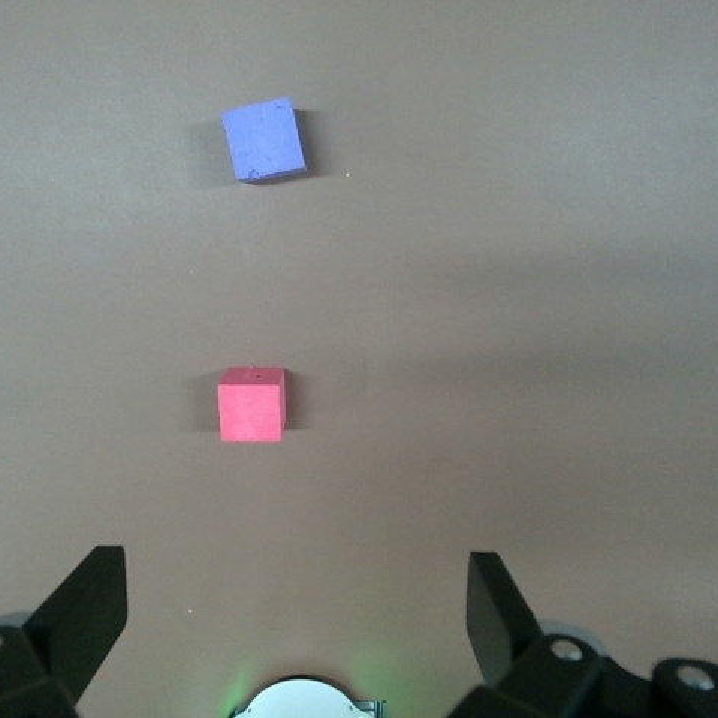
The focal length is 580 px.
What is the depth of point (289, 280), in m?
0.59
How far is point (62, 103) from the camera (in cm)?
54.5
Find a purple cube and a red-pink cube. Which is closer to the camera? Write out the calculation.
Purple cube: pixel (262, 139), depth ~ 50.1 cm
Red-pink cube: pixel (250, 406), depth ~ 56.5 cm
Compare the depths: 50.1 < 56.5
Answer: purple cube
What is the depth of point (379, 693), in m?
0.73
